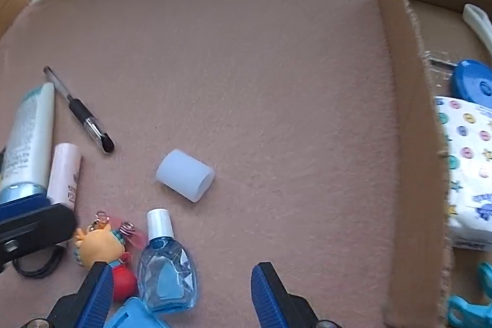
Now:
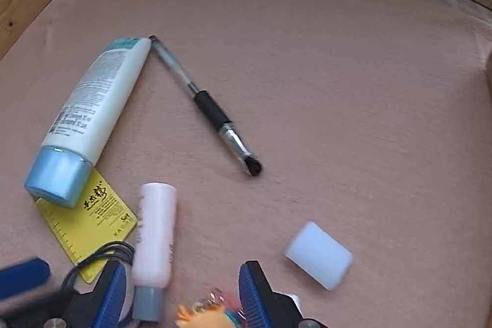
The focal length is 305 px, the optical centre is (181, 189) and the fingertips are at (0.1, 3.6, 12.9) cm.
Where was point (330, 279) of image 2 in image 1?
[194, 192]
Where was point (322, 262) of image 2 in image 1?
[187, 179]
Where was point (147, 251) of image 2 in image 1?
[53, 192]
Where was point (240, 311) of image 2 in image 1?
[123, 229]
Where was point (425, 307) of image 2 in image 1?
[306, 212]
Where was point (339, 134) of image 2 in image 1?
[210, 80]
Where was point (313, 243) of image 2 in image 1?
[178, 165]
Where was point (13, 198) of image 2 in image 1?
out of view
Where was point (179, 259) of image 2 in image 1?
[83, 198]
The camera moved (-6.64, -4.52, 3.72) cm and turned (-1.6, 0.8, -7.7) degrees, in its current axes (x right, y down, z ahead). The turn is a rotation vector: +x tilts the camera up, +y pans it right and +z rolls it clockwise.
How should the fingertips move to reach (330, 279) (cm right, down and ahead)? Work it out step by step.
In image 1: (194, 192)
Lens distortion: too large to triangulate
Estimated depth ≈ 12.6 cm
Right of the camera ≈ 7.0 cm
Down from the camera ≈ 4.2 cm
Offset = (right, down, depth) − fingertips = (7.0, 4.2, 12.6) − (0.1, 3.6, 12.9) = (6.9, 0.6, -0.3) cm
Between the fingers? no
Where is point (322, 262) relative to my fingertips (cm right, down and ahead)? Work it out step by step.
In image 1: (187, 179)
Lens distortion: too large to triangulate
Estimated depth ≈ 12.9 cm
Right of the camera ≈ 6.7 cm
Down from the camera ≈ 3.4 cm
Offset = (right, down, depth) − fingertips = (6.7, 3.4, 12.9) − (0.1, 3.6, 12.9) = (6.6, -0.2, 0.0) cm
Between the fingers? no
